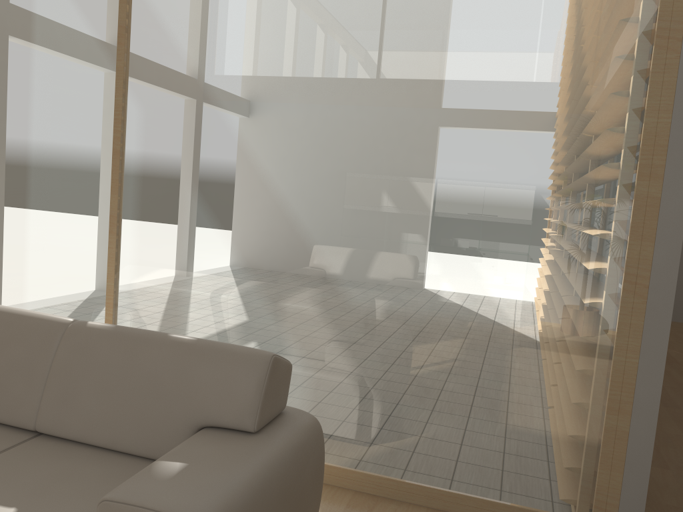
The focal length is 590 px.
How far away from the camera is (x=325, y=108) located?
9.25 feet

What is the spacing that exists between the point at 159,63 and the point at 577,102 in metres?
2.05

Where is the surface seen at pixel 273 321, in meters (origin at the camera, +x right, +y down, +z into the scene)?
(-0.34, 0.33, 2.98)

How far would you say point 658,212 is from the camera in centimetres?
243

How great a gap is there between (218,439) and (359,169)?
1.39 m

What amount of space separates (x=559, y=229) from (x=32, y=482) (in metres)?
2.21

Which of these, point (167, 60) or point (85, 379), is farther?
point (167, 60)

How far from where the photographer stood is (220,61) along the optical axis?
117 inches

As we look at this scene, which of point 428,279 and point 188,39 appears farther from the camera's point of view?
point 188,39

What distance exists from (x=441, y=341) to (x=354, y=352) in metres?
0.42

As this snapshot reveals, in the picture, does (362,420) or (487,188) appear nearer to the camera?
(487,188)

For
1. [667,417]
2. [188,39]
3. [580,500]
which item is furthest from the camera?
[667,417]

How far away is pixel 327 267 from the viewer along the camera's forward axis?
2.87 m

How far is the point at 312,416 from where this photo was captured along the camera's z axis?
2.35 meters

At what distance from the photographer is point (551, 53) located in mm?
2511

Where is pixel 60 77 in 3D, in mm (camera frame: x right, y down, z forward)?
(-1559, -993, 3281)

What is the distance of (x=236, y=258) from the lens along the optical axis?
9.89 ft

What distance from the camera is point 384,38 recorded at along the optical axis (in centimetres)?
271

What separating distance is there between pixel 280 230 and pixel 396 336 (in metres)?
0.77

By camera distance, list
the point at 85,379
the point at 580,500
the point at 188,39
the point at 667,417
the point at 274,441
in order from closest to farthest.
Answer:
1. the point at 274,441
2. the point at 85,379
3. the point at 580,500
4. the point at 188,39
5. the point at 667,417

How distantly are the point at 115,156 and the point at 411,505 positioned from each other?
2342 millimetres

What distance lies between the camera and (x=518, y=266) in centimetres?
261

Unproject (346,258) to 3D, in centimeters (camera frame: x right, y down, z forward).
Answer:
(2, 1, 284)
